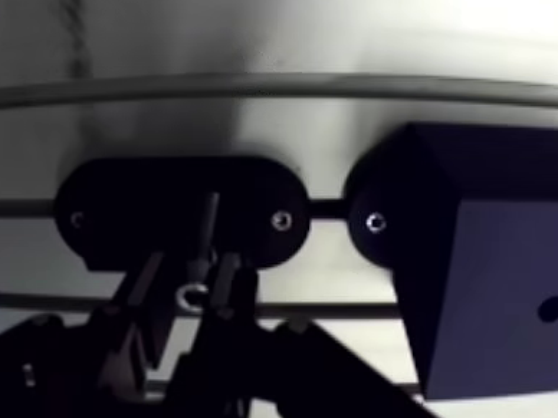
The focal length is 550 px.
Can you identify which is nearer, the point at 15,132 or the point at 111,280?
the point at 15,132

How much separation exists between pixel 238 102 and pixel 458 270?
0.334 feet

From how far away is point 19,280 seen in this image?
9.47 inches

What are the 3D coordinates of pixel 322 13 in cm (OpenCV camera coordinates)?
(1.5, -6.9, 18.7)

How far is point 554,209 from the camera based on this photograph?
0.140 m

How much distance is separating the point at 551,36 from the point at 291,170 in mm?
115

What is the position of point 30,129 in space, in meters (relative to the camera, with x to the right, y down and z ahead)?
(-0.102, -0.033, 0.208)

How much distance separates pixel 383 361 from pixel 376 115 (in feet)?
0.393

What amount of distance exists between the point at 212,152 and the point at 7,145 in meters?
0.089

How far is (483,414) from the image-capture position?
10.63 inches

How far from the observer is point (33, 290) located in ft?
0.795

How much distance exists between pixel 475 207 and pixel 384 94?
78 millimetres

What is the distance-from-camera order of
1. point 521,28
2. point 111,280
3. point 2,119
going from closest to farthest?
1. point 521,28
2. point 2,119
3. point 111,280

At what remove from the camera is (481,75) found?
193 mm

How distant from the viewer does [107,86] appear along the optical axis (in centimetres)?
20.7

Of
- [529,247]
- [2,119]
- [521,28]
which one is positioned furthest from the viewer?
[2,119]

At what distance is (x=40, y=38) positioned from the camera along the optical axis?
0.629ft

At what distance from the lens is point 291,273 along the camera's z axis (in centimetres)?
23.3

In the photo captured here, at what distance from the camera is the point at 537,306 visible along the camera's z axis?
154 mm

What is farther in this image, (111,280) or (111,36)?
(111,280)

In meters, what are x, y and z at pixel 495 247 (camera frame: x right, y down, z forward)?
(0.061, 0.011, 0.146)

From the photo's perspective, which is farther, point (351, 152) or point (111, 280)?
point (111, 280)

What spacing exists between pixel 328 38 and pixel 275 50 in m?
0.020
